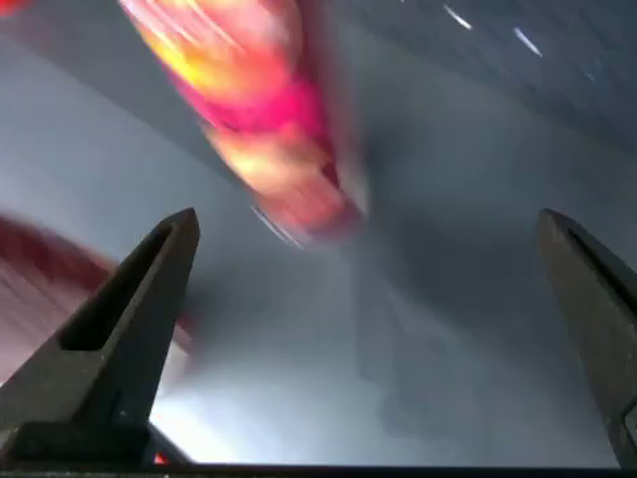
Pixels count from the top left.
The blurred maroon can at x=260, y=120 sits 15.1 centimetres from the camera.
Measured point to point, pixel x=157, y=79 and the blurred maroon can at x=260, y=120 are 22.0 centimetres apart.
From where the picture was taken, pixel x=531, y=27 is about 24.0 centimetres away.
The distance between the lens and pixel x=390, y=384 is 22.5 centimetres.
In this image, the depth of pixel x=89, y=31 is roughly 36.0 centimetres.
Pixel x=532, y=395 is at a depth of 21.6 centimetres.
